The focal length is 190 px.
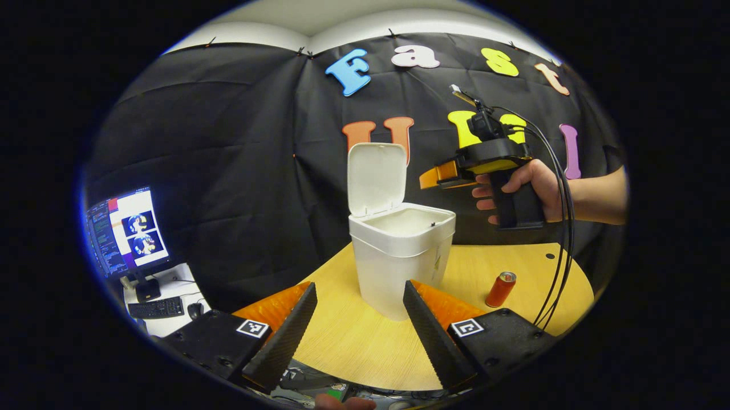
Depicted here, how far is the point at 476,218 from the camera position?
0.627 metres

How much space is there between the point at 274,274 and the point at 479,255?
996 mm

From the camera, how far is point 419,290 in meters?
0.121

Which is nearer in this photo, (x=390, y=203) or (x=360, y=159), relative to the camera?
(x=360, y=159)

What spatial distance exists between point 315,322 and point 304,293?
1.279 feet

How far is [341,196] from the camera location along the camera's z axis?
833 millimetres

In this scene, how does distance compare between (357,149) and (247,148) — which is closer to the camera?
(357,149)

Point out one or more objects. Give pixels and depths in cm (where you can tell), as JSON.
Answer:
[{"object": "white bin", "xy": [399, 259], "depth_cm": 30.8}, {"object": "monitor", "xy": [123, 230]}, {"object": "wooden table", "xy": [348, 348]}, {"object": "red pop can", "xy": [500, 289], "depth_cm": 31.2}, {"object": "keyboard", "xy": [155, 307]}]

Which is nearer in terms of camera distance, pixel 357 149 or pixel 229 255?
pixel 357 149

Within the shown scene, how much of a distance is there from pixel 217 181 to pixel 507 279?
1.053 m

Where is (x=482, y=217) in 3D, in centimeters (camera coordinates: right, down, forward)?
(47.4, 3.7, 61.6)

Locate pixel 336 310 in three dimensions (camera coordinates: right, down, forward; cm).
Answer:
(-7.7, 32.2, 43.6)

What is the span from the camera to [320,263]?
1033mm

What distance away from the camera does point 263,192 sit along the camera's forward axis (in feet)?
2.485

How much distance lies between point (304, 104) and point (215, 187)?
634 mm

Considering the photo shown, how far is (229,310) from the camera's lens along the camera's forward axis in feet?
2.054

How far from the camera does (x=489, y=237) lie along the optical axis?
0.632 meters

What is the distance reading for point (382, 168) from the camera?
1.463 ft
